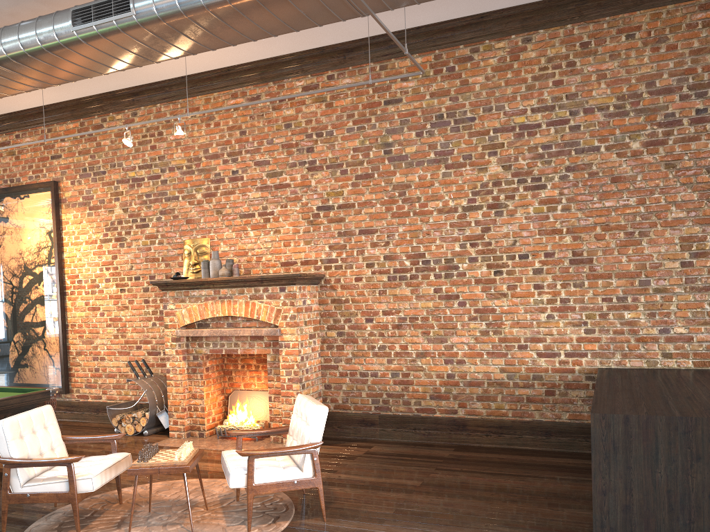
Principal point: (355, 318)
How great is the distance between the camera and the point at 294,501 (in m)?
4.95

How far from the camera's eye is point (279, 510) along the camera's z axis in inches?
186

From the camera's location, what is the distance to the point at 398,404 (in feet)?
22.5

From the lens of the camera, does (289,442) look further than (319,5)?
Yes

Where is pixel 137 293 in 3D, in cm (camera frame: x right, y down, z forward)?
(-290, -34, 819)

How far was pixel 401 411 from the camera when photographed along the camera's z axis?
684 cm

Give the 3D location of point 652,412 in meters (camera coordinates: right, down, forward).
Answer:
(1.85, 0.59, 3.83)

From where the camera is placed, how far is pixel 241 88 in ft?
24.4

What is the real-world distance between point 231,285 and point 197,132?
218cm

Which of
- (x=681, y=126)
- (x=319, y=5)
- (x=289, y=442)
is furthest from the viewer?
(x=681, y=126)

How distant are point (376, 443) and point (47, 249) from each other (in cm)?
553

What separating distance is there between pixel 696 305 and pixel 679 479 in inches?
100

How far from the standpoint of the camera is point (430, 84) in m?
6.53

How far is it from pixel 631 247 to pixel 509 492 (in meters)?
2.66

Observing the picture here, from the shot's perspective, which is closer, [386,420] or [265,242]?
[386,420]

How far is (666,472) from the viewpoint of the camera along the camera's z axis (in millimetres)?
3723

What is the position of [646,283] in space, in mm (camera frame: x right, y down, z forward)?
(2761, -330, 5823)

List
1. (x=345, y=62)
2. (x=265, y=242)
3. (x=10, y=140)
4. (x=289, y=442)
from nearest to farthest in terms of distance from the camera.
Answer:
(x=289, y=442)
(x=345, y=62)
(x=265, y=242)
(x=10, y=140)

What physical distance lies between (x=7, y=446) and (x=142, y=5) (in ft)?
10.8

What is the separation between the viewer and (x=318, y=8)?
4.34 m

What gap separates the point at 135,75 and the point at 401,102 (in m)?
3.30

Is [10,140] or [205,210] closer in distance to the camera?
[205,210]

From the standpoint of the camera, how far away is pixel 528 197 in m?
6.20
